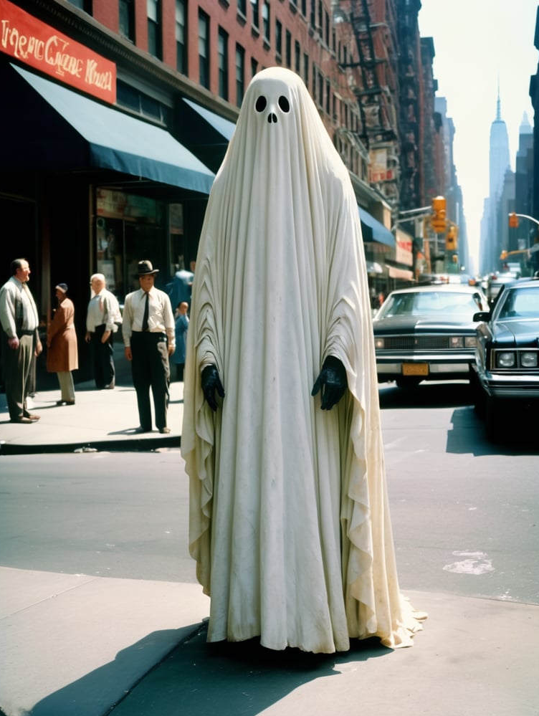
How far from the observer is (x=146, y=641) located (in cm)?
386

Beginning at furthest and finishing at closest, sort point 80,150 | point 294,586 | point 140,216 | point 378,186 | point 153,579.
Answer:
point 378,186
point 140,216
point 80,150
point 153,579
point 294,586

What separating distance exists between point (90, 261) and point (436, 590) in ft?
49.5

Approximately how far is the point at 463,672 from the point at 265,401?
4.25 feet

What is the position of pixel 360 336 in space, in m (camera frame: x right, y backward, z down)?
(0.37, -3.64, -0.09)

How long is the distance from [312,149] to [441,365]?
10.3 m

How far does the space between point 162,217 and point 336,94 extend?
2592 cm

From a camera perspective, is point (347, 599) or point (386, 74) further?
point (386, 74)

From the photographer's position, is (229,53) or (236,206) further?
(229,53)

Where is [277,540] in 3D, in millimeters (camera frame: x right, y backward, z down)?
(32, -3430, 699)

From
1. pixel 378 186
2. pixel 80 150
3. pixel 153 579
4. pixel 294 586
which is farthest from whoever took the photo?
pixel 378 186

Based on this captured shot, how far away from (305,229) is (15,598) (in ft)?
8.08

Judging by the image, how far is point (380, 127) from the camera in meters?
61.7

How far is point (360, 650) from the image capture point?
367 centimetres

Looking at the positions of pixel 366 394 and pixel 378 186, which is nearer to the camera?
pixel 366 394

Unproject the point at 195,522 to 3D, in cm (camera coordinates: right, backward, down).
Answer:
(-31, -378, 69)

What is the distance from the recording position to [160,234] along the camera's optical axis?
2382cm

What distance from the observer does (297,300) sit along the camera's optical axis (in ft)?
11.6

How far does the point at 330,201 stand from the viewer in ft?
12.1

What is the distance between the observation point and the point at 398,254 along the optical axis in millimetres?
69021

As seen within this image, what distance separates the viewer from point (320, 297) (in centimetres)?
365

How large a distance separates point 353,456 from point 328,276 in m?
0.74

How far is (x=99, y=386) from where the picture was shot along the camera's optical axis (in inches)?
649
